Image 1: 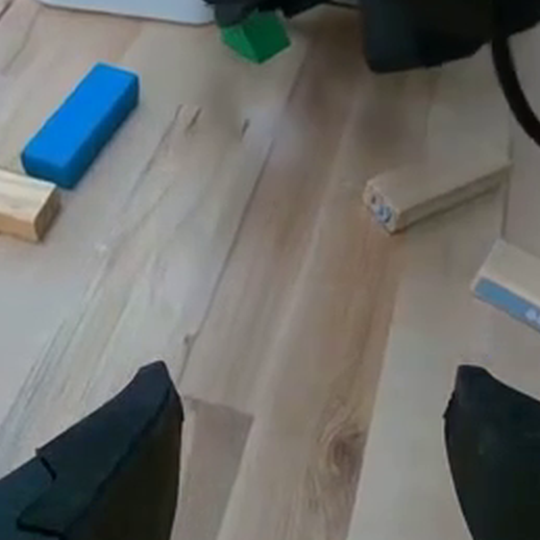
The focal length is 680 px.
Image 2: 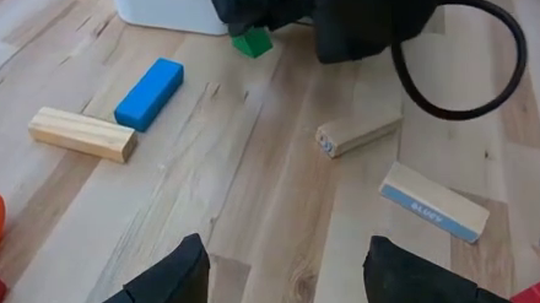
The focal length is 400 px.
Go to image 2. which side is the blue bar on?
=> left
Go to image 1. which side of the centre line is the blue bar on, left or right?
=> left
